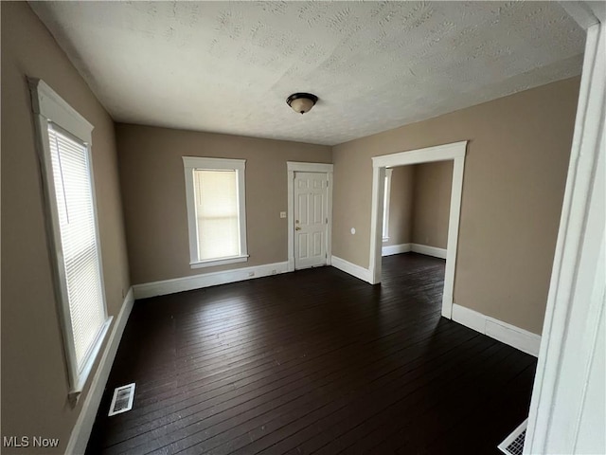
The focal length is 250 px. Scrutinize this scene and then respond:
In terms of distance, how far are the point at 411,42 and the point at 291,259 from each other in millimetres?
3911

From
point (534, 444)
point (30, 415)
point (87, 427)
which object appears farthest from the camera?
point (87, 427)

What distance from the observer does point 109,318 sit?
2.38 metres

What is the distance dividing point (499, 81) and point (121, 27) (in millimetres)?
2826

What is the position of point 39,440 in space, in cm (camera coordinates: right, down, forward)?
(-118, 95, 113)

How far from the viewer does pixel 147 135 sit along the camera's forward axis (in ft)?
11.7

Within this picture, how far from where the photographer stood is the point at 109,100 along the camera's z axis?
2.62 metres

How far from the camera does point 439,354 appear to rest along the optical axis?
2514 millimetres

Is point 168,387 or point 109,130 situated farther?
point 109,130

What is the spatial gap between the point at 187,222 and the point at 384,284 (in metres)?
3.43

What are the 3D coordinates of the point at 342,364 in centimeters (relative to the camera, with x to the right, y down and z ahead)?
(37, 129, 238)

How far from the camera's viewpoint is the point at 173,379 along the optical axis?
2.19 metres

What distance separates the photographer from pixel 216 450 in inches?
62.9

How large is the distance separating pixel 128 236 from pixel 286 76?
3129 millimetres

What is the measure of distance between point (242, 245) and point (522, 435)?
389cm

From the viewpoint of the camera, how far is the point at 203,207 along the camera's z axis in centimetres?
408

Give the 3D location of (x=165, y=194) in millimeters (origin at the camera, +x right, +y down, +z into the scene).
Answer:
(-2060, -488, 3771)

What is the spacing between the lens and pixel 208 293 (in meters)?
3.97

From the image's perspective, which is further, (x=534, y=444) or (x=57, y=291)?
(x=57, y=291)

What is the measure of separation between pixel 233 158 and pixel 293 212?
1447 millimetres

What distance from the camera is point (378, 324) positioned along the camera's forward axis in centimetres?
305

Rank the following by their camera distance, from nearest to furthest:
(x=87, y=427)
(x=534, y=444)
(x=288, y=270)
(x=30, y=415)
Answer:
1. (x=534, y=444)
2. (x=30, y=415)
3. (x=87, y=427)
4. (x=288, y=270)
